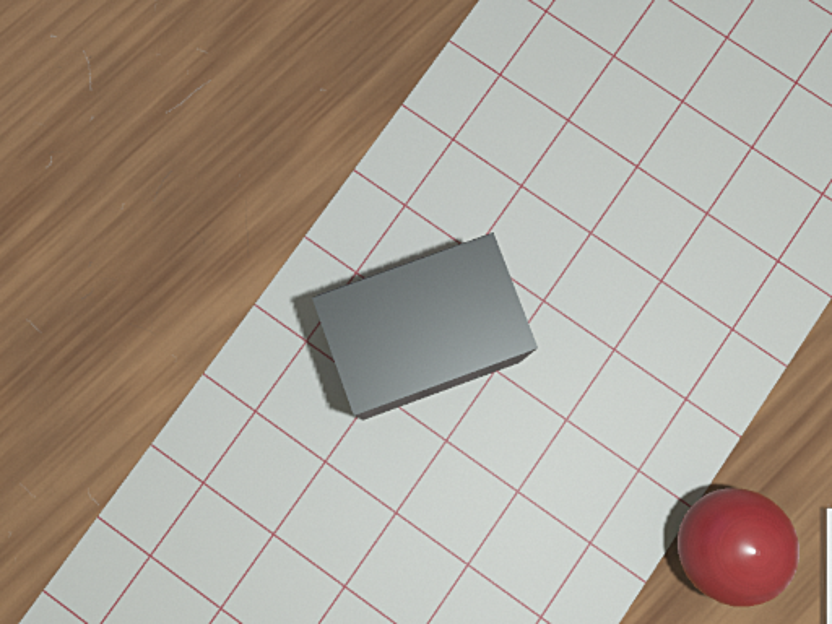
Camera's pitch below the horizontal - 82°
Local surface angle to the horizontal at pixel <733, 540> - 24°
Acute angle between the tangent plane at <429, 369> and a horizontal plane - 0°
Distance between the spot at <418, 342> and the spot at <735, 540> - 0.174 m
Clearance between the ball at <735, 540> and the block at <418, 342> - 0.110 m
